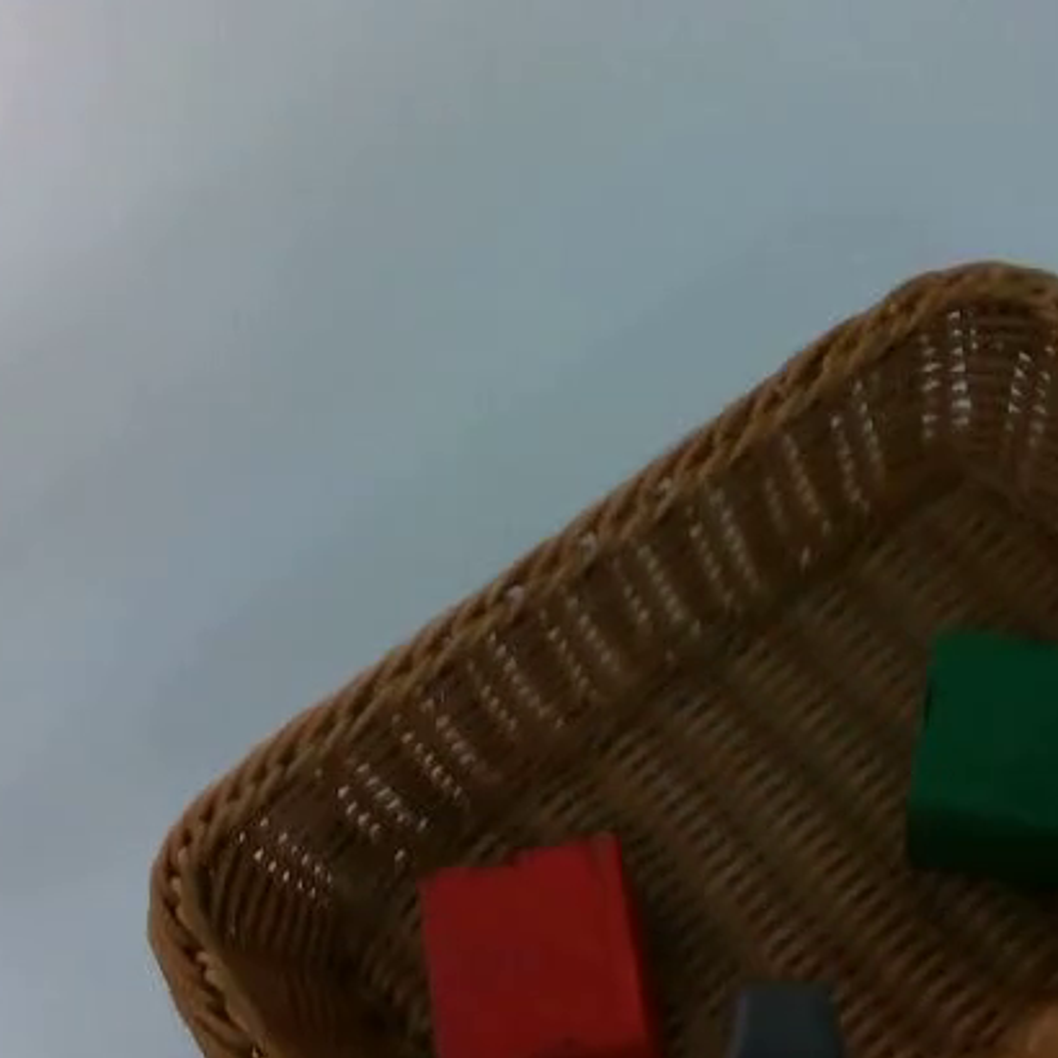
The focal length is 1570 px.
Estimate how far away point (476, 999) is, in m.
0.363
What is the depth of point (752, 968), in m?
0.410
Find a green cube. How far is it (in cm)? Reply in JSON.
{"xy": [1018, 757], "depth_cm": 37.1}
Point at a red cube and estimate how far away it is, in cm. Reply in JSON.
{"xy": [535, 963], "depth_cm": 36.5}
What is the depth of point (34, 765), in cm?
47.3
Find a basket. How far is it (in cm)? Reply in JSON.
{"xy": [612, 568], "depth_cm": 41.3}
